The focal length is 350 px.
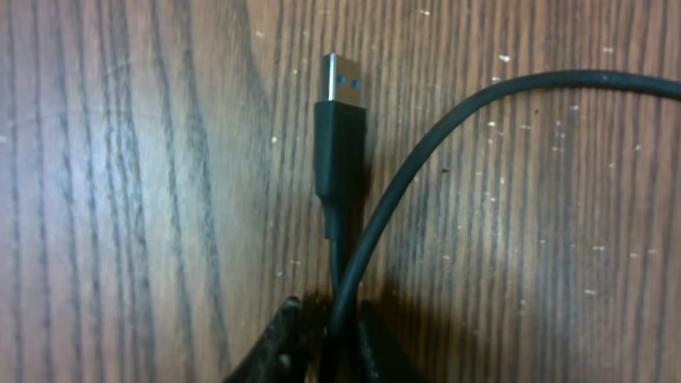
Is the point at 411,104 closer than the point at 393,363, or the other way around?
the point at 393,363

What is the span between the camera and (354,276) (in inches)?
3.54

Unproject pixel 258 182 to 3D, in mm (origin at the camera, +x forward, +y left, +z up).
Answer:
(103, 24, 2)

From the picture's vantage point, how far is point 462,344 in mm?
99

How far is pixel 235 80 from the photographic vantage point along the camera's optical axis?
10.4cm

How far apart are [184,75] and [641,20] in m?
0.14

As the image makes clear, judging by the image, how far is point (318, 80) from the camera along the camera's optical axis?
0.341ft

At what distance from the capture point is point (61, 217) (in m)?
0.10

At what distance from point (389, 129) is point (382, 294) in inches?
1.91

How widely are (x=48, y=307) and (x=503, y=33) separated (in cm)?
16.0

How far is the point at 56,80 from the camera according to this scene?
106mm

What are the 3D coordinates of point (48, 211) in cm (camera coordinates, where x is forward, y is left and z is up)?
(10.4, 8.8, -0.7)

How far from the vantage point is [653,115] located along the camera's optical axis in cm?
10.1

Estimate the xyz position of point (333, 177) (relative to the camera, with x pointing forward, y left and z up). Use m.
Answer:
(0.093, 0.001, 0.003)

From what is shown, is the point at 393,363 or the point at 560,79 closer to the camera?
the point at 393,363

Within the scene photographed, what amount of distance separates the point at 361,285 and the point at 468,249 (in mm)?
33

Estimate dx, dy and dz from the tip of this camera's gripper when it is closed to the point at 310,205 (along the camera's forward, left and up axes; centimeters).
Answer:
(0.7, 0.8, 3.0)

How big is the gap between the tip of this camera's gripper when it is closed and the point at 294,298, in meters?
0.01

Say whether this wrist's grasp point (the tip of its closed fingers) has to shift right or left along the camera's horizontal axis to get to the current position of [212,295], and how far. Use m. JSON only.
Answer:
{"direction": "left", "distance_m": 0.037}

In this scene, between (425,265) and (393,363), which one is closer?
(393,363)

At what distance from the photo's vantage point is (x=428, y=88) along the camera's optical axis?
10.3 centimetres

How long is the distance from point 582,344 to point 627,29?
0.308ft

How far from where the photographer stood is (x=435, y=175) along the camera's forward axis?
0.10 meters

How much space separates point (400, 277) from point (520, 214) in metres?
0.04
